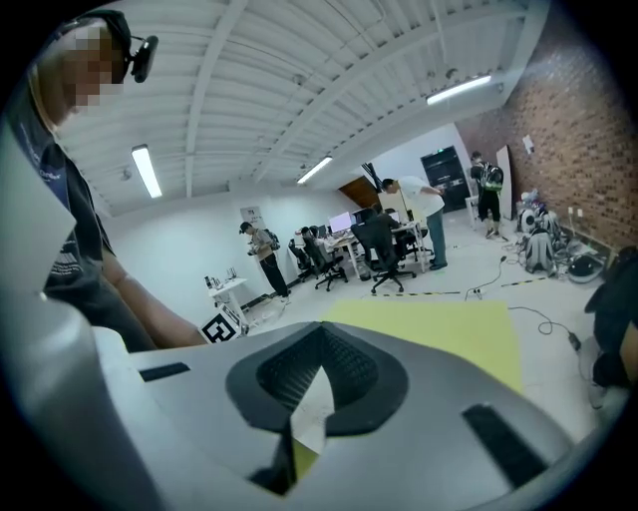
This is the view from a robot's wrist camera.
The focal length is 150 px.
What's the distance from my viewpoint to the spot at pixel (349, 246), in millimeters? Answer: The camera sees the spot at pixel (349, 246) at a depth of 2639 millimeters.
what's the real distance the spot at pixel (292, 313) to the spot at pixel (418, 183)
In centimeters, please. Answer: The 3D distance between the spot at pixel (292, 313) and the spot at pixel (418, 183) comes to 263.5 centimeters.
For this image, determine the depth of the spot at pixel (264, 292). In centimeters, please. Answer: The z-distance from the camera to the spot at pixel (264, 292) is 338.6 centimeters.
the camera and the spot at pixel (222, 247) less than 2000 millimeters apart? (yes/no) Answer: No
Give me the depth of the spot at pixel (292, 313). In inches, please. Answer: From where the picture was taken, the spot at pixel (292, 313) is about 89.8 inches away.
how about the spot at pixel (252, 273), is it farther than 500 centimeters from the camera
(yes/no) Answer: No
